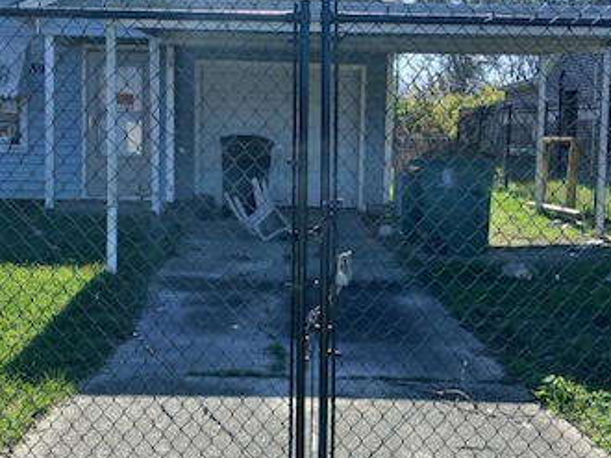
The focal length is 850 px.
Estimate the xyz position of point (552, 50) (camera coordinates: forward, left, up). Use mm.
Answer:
(11330, -3305, 2380)

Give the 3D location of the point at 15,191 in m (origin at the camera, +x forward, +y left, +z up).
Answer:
(13.23, 4.53, 0.58)

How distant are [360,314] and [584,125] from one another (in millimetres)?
11329

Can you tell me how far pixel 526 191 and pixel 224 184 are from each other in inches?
256

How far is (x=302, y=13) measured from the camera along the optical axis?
3042 mm

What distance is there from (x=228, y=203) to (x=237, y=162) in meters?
0.62

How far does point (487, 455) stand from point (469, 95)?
8.81 m

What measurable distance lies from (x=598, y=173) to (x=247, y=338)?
19.6 ft

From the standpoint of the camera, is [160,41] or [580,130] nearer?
[160,41]

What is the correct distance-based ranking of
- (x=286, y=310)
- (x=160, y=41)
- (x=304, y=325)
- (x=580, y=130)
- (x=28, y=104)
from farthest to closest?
(x=580, y=130) → (x=28, y=104) → (x=160, y=41) → (x=286, y=310) → (x=304, y=325)

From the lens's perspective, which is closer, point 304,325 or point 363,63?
point 304,325

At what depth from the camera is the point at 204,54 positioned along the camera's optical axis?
514 inches

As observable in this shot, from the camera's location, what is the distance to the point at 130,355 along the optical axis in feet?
18.3

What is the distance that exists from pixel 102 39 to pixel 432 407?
9.33 metres

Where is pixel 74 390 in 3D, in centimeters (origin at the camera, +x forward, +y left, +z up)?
(474, 128, -89)

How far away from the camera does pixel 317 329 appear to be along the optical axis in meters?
3.22

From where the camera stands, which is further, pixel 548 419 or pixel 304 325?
pixel 548 419

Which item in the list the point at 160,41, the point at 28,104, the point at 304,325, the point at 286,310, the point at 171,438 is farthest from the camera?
the point at 28,104

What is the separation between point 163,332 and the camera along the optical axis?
6249 millimetres

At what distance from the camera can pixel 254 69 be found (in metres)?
13.4

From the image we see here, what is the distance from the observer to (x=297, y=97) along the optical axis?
3.20m

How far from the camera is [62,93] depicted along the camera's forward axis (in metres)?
13.2

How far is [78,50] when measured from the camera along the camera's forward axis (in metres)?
13.3
